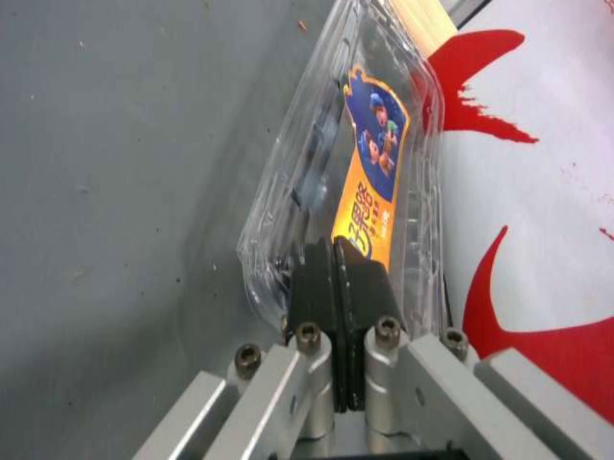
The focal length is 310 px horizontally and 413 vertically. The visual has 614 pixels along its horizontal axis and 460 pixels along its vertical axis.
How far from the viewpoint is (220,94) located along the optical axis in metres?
0.14

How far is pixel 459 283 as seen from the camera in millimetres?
235

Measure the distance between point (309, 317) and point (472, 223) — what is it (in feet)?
0.60

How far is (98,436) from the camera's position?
0.266 feet

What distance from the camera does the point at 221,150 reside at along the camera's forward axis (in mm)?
133

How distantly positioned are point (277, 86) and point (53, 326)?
0.424 feet

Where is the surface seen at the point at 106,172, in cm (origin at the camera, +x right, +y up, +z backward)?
(-6.5, 1.5, -10.1)

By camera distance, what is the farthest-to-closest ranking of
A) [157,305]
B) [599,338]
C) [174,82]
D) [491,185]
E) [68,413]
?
[491,185], [599,338], [174,82], [157,305], [68,413]

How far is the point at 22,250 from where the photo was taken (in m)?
0.08

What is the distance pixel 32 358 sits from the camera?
0.254 ft

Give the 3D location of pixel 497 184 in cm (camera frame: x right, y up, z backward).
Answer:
(13.6, 2.6, -22.2)

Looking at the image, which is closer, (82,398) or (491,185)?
(82,398)

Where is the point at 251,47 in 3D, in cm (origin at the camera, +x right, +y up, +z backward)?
(-2.9, 7.4, -16.5)

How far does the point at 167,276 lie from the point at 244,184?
46 millimetres

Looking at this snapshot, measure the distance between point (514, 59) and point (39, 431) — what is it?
303 millimetres

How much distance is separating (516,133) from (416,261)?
3.79 inches

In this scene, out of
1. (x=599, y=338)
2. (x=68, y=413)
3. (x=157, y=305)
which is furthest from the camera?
(x=599, y=338)

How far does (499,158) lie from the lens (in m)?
0.22

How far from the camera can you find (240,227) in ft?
0.42

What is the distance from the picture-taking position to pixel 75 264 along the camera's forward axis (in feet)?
0.29

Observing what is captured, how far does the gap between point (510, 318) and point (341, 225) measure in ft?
0.41

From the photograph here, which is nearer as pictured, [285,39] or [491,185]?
[285,39]

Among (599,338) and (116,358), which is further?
(599,338)
